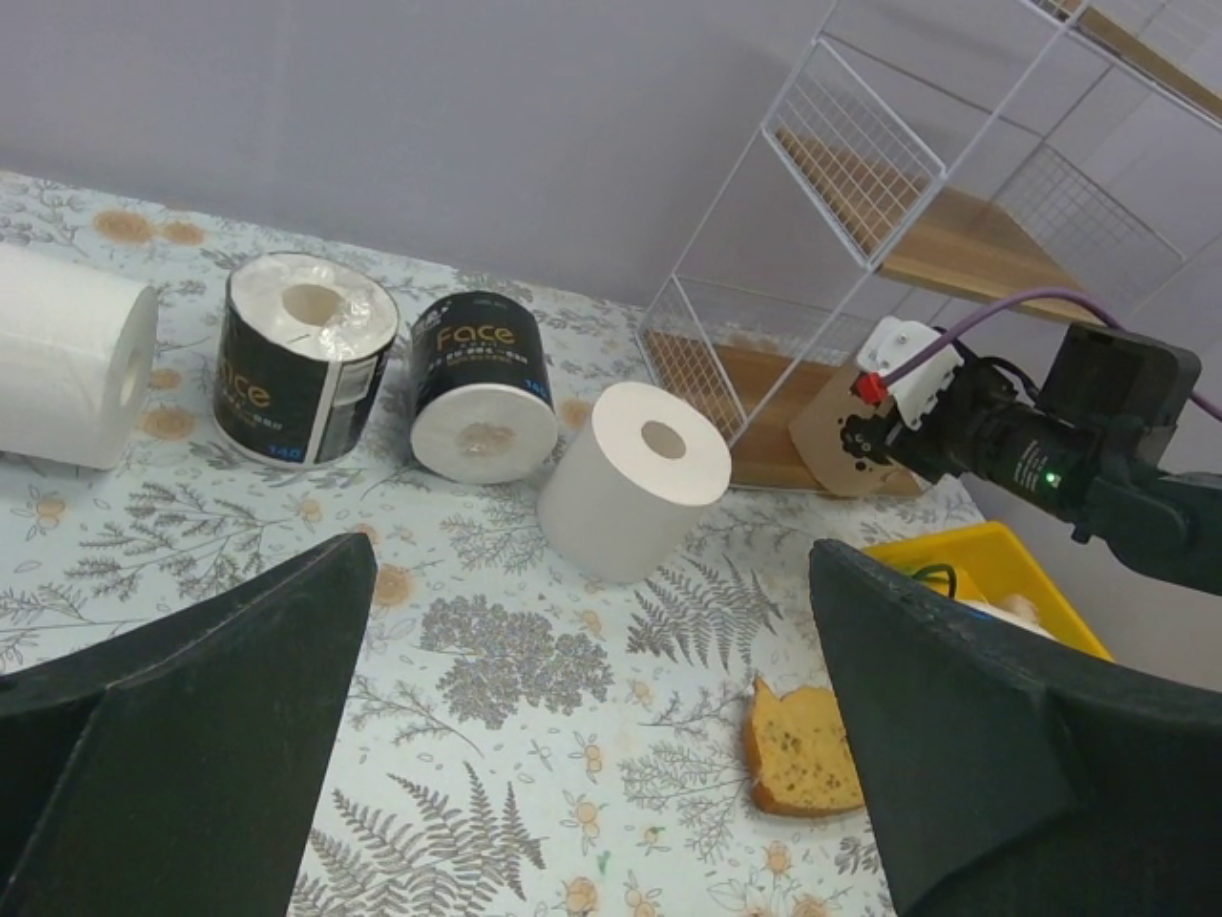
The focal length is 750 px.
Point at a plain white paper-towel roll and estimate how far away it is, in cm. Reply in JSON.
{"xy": [638, 476], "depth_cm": 48.7}
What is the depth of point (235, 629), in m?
0.095
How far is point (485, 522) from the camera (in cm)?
53.9
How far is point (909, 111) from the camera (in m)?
0.748
